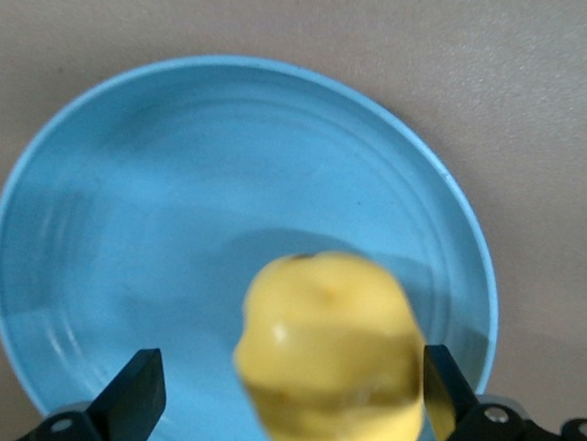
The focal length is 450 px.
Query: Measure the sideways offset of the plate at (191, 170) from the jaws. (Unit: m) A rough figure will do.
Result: left: 0.04 m
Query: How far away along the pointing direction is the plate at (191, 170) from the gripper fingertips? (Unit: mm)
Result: 24 mm
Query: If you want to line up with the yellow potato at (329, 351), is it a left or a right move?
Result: right
